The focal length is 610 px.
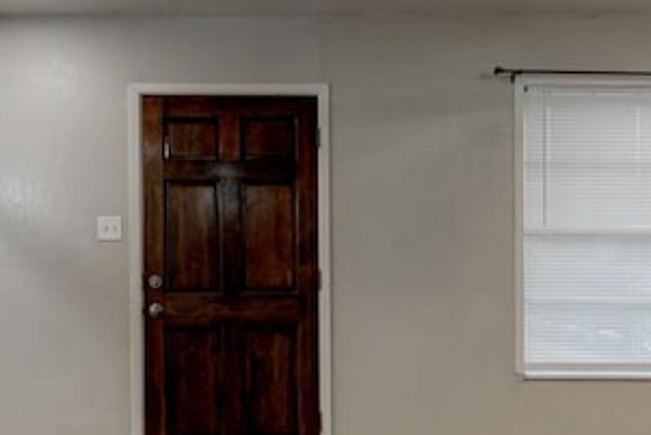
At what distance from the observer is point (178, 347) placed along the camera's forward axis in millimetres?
3052

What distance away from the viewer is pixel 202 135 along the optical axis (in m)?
3.13

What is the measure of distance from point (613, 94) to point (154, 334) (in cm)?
270

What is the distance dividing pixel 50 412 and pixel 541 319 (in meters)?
2.63

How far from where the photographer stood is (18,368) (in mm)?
2878

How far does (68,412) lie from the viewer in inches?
115

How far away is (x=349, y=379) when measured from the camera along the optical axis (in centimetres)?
318

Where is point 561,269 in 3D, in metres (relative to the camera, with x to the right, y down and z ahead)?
(1.20, 0.29, 3.43)

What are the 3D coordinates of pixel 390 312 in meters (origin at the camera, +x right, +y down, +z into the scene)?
(0.31, 0.51, 3.23)

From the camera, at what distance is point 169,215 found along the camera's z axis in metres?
3.07

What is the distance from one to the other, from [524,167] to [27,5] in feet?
8.74

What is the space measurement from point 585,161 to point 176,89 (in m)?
2.17

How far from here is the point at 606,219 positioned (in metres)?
3.46

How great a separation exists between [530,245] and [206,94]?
188 centimetres

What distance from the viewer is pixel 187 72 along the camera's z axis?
313cm

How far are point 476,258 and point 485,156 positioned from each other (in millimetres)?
530

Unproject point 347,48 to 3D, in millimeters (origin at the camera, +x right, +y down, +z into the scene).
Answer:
(80, -863, 3279)

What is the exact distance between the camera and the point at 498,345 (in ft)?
10.8
